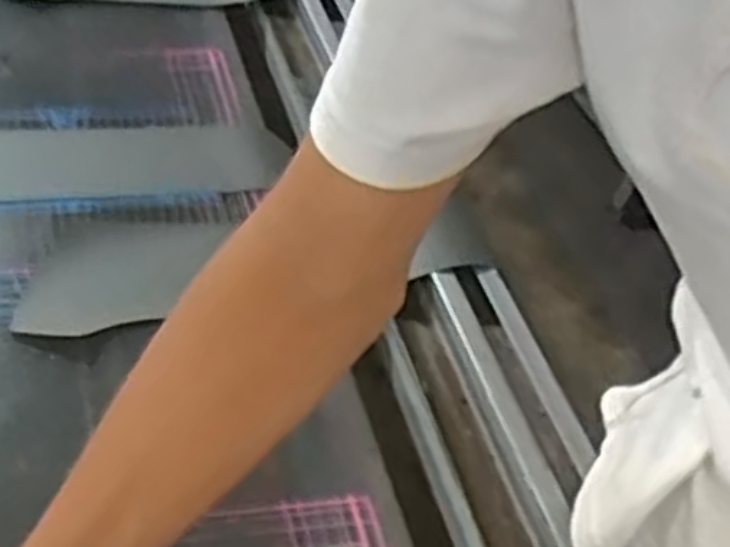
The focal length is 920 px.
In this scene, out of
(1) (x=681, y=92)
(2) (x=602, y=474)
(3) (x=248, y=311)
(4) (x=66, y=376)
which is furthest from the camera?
(4) (x=66, y=376)

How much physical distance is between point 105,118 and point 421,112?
54.0cm

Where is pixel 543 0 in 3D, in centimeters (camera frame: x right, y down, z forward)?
(5.1, -8.2, 29.7)

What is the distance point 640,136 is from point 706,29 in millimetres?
50

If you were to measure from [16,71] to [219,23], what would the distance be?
23.8 cm

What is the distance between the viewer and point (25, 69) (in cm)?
82.2

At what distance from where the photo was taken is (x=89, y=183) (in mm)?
718

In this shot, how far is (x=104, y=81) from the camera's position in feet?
2.73

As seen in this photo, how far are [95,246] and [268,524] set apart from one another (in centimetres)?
25.9

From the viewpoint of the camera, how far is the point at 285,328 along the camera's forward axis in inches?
14.20

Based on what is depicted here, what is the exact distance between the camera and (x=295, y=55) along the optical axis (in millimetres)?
948

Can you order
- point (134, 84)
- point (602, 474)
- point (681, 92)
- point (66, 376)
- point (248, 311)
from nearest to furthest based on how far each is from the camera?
1. point (681, 92)
2. point (248, 311)
3. point (602, 474)
4. point (66, 376)
5. point (134, 84)

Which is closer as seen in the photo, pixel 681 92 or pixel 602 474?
pixel 681 92

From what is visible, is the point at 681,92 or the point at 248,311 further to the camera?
the point at 248,311

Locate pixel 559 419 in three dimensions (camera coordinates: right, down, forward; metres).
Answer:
(0.115, 0.090, 0.591)

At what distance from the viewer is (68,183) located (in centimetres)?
71.5

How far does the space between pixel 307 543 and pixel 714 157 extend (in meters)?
0.33

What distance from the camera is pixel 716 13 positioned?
26.8 cm

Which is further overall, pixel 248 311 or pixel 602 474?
pixel 602 474

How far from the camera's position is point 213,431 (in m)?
0.36

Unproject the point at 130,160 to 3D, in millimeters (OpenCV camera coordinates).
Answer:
(-196, -95, 747)

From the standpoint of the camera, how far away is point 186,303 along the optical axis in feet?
1.22

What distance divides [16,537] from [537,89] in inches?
14.58
